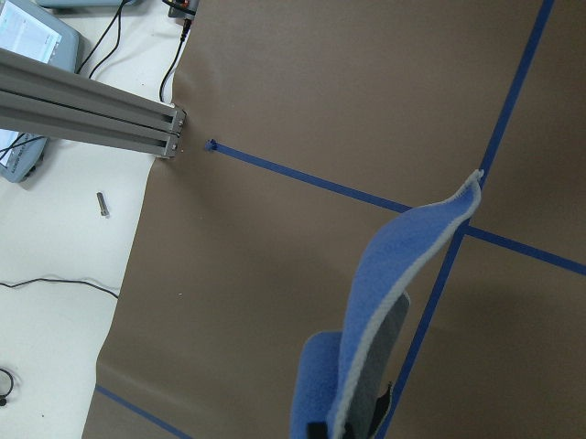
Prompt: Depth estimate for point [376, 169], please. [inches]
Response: About 19.4 in

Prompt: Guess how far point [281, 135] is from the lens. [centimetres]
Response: About 52.7 cm

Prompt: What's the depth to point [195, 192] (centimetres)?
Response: About 56.7 cm

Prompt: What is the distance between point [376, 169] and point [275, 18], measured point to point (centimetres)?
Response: About 22.7 cm

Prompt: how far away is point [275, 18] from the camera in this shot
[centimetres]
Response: About 52.3 cm

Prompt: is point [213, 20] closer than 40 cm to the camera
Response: No

